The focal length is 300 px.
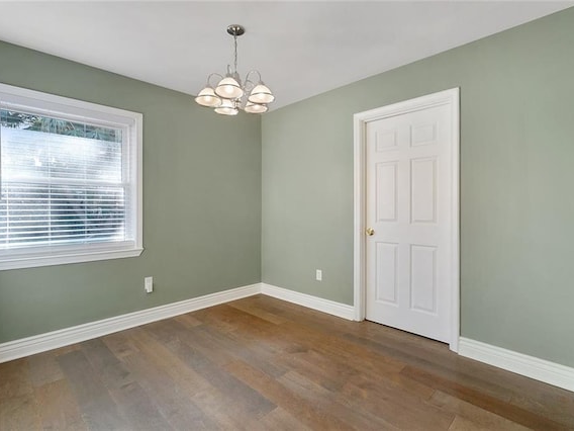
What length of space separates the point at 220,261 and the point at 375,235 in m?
1.91

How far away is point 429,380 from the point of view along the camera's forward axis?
2.11 meters

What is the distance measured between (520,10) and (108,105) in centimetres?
343

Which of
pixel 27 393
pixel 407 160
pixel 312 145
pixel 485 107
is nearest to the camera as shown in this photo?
pixel 27 393

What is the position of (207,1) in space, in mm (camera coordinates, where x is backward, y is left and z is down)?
(-1937, 509, -1369)

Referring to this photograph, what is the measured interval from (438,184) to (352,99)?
4.18 ft

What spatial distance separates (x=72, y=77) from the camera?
2704 mm

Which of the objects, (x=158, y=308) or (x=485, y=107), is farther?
(x=158, y=308)

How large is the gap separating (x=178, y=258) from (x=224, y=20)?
240 cm

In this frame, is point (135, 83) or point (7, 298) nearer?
point (7, 298)

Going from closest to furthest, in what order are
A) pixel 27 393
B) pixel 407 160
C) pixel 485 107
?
pixel 27 393, pixel 485 107, pixel 407 160

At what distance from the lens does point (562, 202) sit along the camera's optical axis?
6.73 ft

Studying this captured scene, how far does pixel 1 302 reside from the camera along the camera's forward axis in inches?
94.2

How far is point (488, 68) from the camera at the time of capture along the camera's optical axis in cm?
235

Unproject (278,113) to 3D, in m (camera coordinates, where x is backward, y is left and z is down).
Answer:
(-4.00, 0.11, -1.34)

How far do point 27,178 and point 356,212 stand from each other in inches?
117

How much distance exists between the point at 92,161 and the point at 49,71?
0.80m

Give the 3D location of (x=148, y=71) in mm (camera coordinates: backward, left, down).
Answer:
(-2917, 1343, -1390)

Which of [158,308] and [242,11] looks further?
[158,308]

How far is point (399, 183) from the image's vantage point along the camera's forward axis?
295 centimetres

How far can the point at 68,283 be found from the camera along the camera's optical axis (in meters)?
2.70

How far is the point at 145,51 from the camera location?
2539mm

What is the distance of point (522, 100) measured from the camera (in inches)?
86.4
